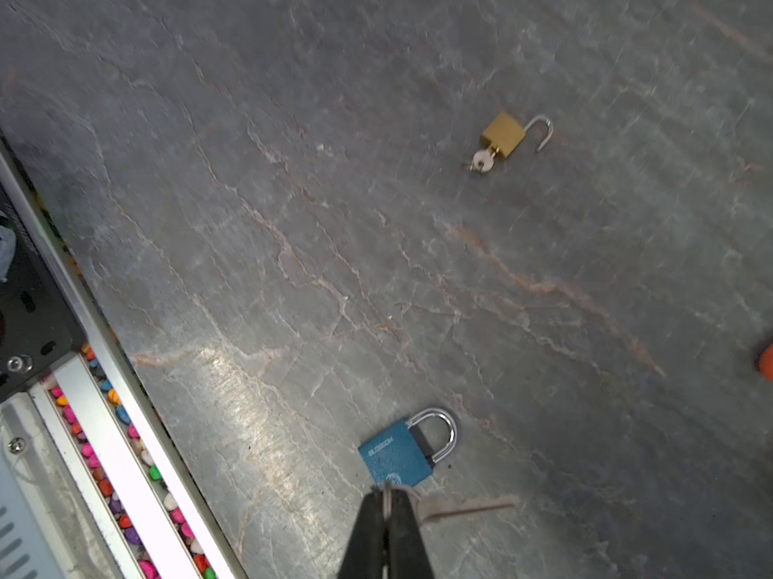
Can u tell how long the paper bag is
I don't see any paper bag in this image.

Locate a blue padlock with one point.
column 399, row 452

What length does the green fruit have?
I can't spot any green fruit.

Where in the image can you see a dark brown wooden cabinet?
This image doesn't seem to have a dark brown wooden cabinet in it.

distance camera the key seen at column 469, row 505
23.7 centimetres from the camera.

